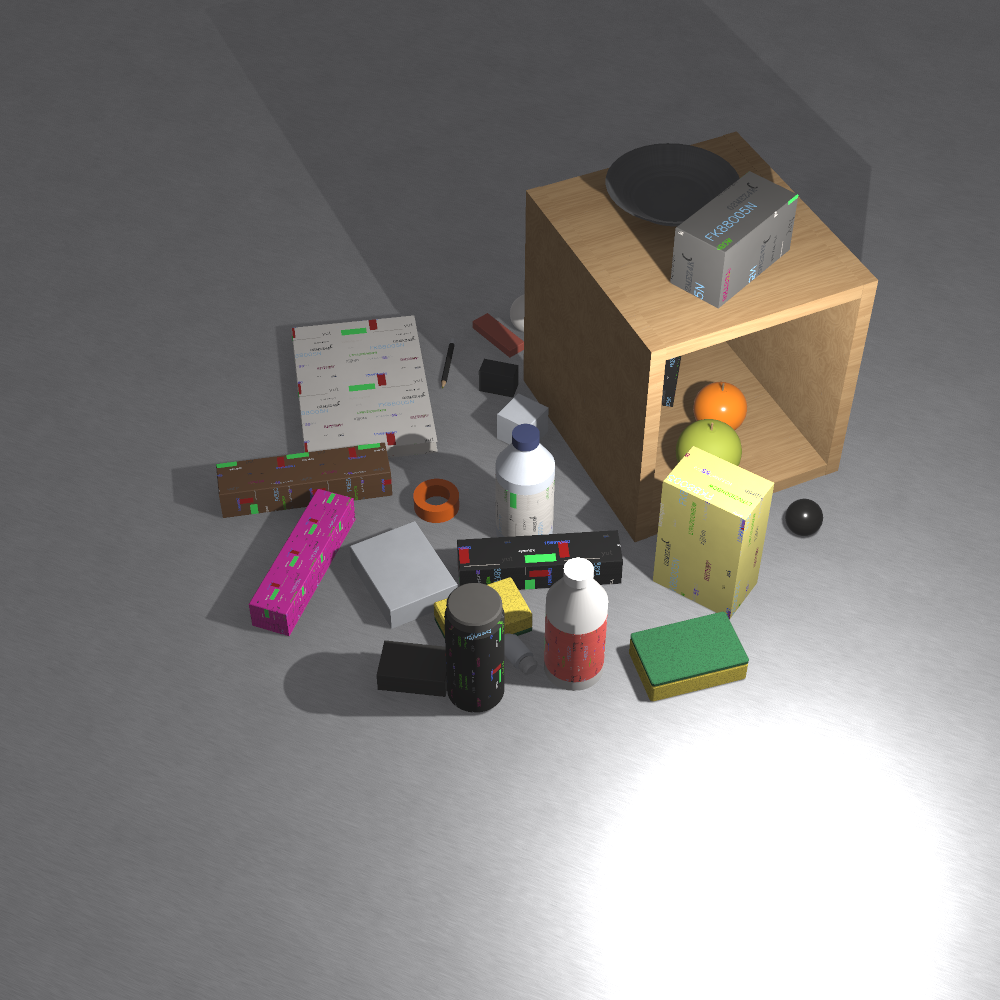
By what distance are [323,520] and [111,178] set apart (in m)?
0.777

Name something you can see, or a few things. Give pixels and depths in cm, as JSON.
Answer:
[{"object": "box", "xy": [402, 573], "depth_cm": 184.6}, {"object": "cube", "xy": [521, 414], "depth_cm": 199.8}]

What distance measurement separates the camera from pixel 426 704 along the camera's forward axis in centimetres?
176.4

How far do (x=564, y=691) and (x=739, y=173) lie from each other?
0.624 metres

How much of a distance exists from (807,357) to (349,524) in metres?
0.561

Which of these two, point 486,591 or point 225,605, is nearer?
point 486,591

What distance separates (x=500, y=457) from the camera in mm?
1848

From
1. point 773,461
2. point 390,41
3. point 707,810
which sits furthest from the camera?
point 390,41

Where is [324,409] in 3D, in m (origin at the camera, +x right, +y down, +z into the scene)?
(-0.213, -0.110, 2.040)

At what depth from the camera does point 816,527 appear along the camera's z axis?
6.240 feet

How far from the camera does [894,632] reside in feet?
6.003

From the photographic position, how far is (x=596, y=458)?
1.949 metres

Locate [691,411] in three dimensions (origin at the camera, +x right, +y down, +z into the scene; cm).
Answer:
(23.2, -10.7, 203.9)

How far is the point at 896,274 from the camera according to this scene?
7.361 ft

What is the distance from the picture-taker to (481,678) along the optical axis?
1708 millimetres

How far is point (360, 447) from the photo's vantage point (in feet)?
6.451

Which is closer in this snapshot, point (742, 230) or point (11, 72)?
point (742, 230)

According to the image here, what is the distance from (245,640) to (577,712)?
36.9cm
